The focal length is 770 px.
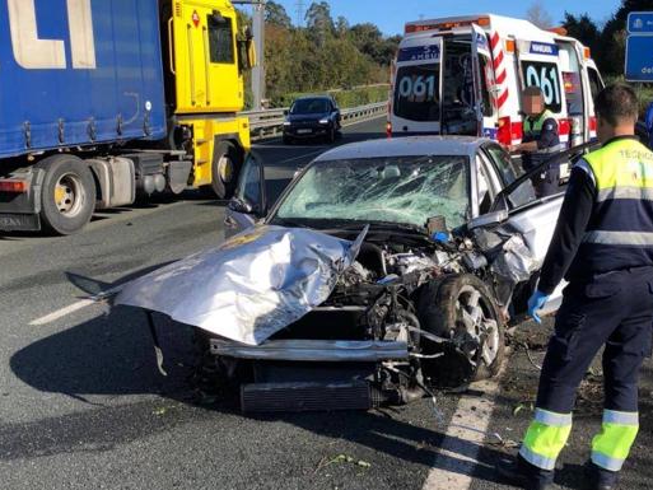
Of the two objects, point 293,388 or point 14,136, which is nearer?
point 293,388

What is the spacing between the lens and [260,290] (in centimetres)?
421

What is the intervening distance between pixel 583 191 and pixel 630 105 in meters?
0.47

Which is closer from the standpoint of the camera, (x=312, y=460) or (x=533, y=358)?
(x=312, y=460)

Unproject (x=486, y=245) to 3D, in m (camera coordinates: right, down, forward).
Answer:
(1.03, 0.00, 4.97)

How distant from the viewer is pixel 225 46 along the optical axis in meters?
13.7

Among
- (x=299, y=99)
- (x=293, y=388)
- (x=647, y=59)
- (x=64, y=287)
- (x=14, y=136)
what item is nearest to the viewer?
(x=293, y=388)

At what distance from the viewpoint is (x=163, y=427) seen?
4.24 metres

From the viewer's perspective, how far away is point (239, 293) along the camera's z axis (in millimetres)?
4139

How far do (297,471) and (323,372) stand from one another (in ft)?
2.09

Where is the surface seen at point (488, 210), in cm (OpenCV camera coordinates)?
(115, -24, 550)

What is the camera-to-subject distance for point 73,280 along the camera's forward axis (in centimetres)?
780

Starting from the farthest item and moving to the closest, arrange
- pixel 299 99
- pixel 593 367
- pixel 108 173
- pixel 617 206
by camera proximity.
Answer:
pixel 299 99 > pixel 108 173 > pixel 593 367 > pixel 617 206

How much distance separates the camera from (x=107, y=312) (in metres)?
6.51

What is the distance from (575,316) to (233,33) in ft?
38.0

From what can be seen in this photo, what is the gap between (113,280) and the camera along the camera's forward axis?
7.66 meters

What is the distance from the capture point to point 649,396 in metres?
4.56

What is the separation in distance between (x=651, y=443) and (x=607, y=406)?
2.06ft

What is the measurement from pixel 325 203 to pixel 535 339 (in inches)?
72.0

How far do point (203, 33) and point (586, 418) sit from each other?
10.5 meters

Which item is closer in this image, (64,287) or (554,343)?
(554,343)

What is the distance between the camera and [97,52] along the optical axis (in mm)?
10961

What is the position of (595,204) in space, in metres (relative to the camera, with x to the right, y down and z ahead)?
(1.16, -0.18, 3.35)
